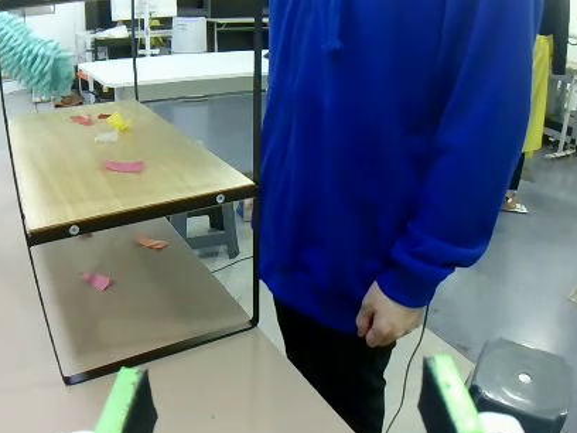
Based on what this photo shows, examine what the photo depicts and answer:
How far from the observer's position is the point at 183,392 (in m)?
0.434

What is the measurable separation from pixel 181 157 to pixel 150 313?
0.174 metres

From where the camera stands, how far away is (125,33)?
4.957 metres

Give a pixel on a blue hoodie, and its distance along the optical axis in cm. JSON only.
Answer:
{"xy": [406, 89], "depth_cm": 52.0}

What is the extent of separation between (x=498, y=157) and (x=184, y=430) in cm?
39.3

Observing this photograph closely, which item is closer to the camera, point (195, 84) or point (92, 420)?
point (92, 420)

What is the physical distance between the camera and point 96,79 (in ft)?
5.961

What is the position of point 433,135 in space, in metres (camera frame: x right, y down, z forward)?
(0.157, -0.088, 0.532)

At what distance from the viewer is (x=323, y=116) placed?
58.5cm

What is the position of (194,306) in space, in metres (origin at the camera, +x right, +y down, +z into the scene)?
(-0.105, 0.100, 0.555)

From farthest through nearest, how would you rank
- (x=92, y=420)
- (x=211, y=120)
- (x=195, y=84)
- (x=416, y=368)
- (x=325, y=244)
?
1. (x=211, y=120)
2. (x=195, y=84)
3. (x=416, y=368)
4. (x=325, y=244)
5. (x=92, y=420)

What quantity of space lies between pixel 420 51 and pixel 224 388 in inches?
15.21

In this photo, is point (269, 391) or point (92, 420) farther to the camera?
point (269, 391)

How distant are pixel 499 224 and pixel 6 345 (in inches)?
106.46

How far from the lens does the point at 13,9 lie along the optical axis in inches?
11.45

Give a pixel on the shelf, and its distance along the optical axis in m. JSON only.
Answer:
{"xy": [116, 167], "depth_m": 0.487}

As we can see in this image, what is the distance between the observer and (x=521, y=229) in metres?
2.651

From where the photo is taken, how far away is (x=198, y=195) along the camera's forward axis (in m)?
0.431

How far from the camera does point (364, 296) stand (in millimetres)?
646
